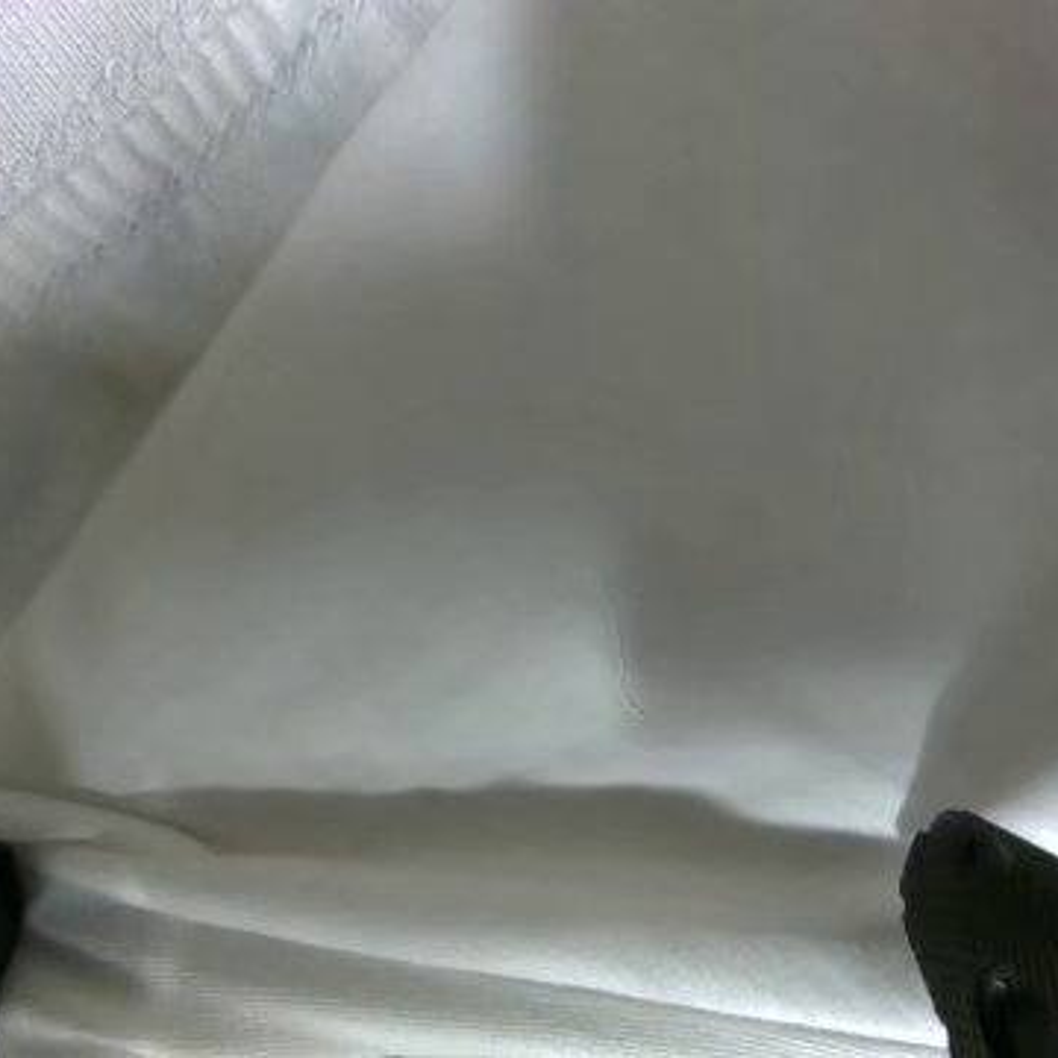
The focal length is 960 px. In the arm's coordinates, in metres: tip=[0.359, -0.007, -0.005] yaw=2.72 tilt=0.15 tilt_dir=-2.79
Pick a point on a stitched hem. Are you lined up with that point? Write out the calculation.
Stitched hem: at (42, 204)
Going straight down, the gripper lands at: (449, 833)
Error right in the picture: about -0.035 m
Error up in the picture: about 0.062 m
Picture right, in the arm's axes = (cos(yaw), sin(yaw)) = (cos(2.72), sin(2.72)) = (-0.912, 0.409)
Picture up, in the arm's axes = (-sin(yaw), cos(yaw)) = (-0.409, -0.912)
Move = error right * picture right + error up * picture up = -0.035 * (-0.912, 0.409) + 0.062 * (-0.409, -0.912) = (0.007, -0.071) m
Goal = tip + move = (0.359, -0.007) + (0.007, -0.071) = (0.366, -0.078) m
Distance to move = sqrt(0.007^2 + (-0.071)^2) = 0.071 m
Lined up (within 0.02 m)? 0.071 >= 0.02, so no
